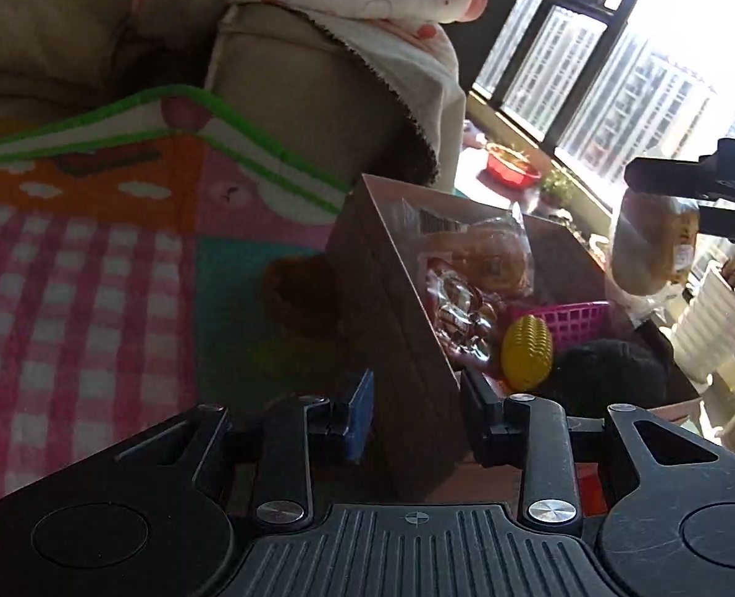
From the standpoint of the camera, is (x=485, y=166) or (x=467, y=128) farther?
(x=467, y=128)

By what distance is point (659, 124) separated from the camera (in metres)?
1.908

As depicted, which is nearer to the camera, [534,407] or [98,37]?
[534,407]

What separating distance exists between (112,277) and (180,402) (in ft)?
0.291

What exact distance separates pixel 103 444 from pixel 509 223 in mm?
278

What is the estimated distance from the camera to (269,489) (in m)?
0.070

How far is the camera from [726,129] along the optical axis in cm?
159.2

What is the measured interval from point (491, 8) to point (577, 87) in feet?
6.038

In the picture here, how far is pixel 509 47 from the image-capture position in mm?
2842

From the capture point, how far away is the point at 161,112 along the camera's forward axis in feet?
1.116

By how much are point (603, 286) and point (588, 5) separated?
2.763 metres

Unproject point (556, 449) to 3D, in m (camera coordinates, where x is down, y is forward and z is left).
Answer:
(0.028, 0.077, -0.034)

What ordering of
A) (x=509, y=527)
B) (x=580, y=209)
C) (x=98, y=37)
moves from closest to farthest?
1. (x=509, y=527)
2. (x=98, y=37)
3. (x=580, y=209)

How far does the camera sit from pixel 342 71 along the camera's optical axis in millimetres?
359

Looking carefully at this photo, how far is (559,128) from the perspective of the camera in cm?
244.8

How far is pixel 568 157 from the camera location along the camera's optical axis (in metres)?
2.456

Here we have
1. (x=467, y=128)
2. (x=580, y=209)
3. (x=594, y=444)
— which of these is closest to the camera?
(x=594, y=444)

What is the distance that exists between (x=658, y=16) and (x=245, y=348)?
271.1 cm

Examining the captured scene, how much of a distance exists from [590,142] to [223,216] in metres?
2.567

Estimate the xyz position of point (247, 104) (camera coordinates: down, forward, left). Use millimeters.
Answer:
(-163, 360, 105)

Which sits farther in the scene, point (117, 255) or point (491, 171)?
point (491, 171)

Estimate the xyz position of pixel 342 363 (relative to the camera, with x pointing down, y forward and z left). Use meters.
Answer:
(0.035, 0.249, 0.014)

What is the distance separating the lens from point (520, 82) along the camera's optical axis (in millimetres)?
2791
